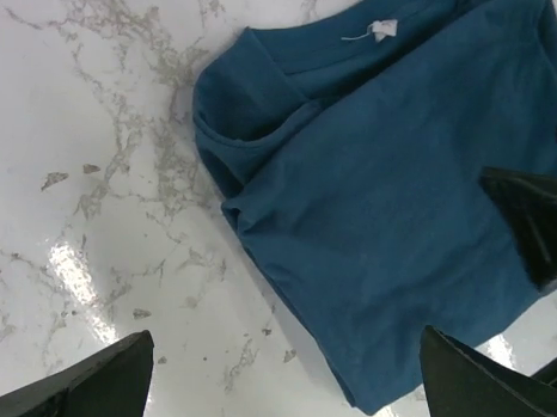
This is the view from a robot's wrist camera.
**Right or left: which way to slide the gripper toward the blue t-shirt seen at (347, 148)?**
right

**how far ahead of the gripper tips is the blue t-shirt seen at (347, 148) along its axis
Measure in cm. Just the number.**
16

